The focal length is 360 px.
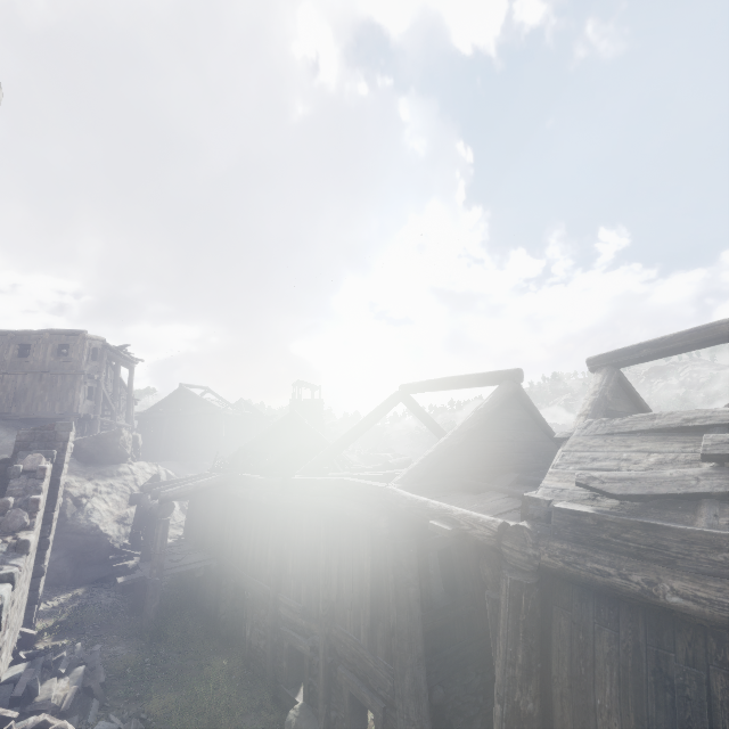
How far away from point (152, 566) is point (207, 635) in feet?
9.53

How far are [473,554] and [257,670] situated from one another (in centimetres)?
688

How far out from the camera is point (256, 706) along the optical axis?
8375 millimetres

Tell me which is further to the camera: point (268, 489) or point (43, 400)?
point (43, 400)

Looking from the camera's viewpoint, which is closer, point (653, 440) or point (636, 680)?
point (636, 680)

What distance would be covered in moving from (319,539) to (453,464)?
3634 millimetres

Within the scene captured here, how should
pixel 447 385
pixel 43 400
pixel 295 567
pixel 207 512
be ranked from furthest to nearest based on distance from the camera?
pixel 43 400 > pixel 207 512 > pixel 447 385 > pixel 295 567

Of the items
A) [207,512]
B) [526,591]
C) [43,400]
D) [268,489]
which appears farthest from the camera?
[43,400]

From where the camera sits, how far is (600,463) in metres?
5.22

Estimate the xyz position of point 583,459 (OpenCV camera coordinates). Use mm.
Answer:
(3285, 1425, 5461)

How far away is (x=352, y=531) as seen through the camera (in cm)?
772

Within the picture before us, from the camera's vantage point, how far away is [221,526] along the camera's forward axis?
13.5m

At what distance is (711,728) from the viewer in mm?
3268

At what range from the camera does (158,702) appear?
8.38m

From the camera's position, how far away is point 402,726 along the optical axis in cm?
574

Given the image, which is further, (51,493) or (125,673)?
(51,493)

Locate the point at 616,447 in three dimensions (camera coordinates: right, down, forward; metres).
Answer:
(3.73, 1.22, 5.39)

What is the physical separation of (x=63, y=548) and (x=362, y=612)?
16.3 metres

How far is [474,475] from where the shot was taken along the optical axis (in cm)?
877

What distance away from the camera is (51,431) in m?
11.9

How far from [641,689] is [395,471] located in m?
9.46

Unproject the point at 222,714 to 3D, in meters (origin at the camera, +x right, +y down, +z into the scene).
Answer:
(-2.96, 7.30, 7.60)

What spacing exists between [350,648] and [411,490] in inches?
129
